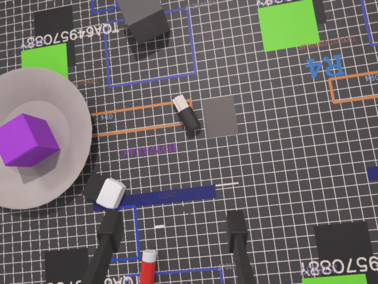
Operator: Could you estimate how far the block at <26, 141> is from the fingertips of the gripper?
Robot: Approximately 18.5 centimeters
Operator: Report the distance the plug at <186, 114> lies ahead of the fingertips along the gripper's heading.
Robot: Approximately 14.0 centimeters
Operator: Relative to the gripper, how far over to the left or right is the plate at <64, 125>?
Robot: Left 12.7 centimeters
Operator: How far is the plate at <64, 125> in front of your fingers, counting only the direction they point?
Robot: Approximately 15.5 centimeters
